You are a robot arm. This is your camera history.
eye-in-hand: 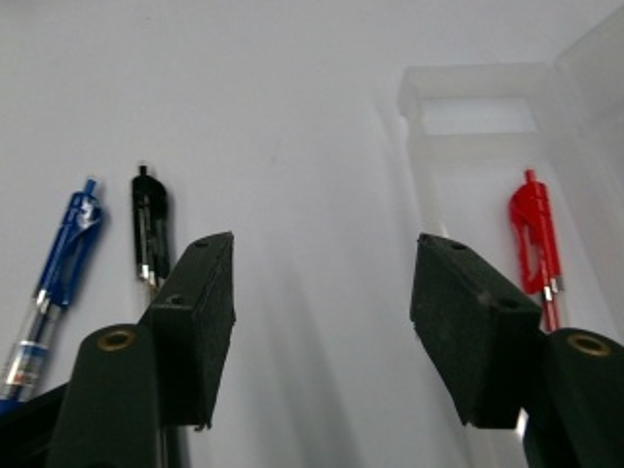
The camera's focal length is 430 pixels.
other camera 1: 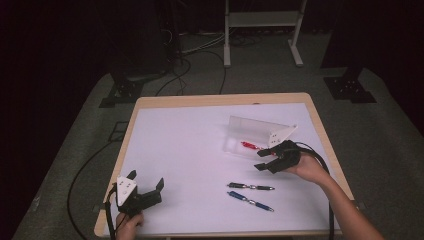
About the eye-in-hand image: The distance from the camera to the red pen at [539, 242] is 17.9cm.
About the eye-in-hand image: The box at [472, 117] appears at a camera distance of 22.1cm.
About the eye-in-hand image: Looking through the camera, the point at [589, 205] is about 19.5cm away.
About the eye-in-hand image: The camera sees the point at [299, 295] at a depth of 17.4cm.
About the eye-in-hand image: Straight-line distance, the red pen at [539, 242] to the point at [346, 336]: 8.8cm.
